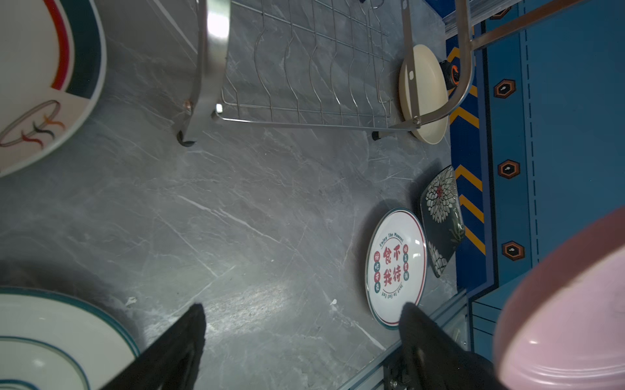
- Looking at this photo, what's the depth of the surface at x=488, y=162 (metres)?
- 0.599 m
- Give the depth of the surface at x=64, y=34 relative to the camera. Measure in metres.
- 0.162 m
- What's the front-to-back distance from the surface at x=416, y=290 to the surface at x=488, y=318, relative to the camera (metres)?
- 0.167 m
- Straight-line distance, the surface at x=494, y=308 to the surface at x=423, y=165 (metres)?
- 0.441 m
- Would the surface at x=423, y=165 be farther from the viewpoint than the surface at x=86, y=188?
- Yes
